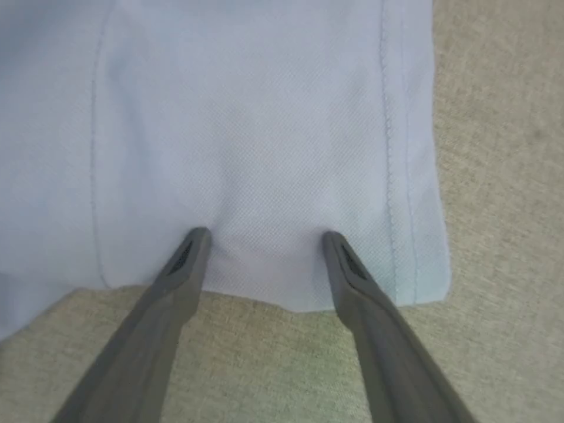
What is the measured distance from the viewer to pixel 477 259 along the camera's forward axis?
0.383 ft

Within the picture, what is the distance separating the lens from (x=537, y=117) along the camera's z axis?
0.121 meters

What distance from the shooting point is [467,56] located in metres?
0.112

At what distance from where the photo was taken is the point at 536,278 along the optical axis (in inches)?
4.94

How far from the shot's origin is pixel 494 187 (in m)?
0.117

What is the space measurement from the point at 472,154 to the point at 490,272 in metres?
0.047

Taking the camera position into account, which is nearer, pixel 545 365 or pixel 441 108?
pixel 441 108

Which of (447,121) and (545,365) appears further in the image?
(545,365)

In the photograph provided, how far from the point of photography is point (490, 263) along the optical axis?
11.9 cm

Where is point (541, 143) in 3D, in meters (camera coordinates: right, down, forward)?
(0.104, -0.027, 0.122)

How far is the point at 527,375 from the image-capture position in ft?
0.424

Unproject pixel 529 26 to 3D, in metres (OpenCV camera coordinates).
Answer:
(0.099, -0.074, 0.120)

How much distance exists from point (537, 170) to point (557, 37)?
57mm

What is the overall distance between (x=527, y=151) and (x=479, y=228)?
38mm

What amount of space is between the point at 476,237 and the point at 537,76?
0.070 meters

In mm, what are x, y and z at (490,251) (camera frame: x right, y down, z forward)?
(80, 16, 118)

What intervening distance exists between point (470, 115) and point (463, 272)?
5.9cm

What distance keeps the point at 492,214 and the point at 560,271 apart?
46 mm

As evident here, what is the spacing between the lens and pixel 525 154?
0.120m

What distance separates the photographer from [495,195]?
0.118m
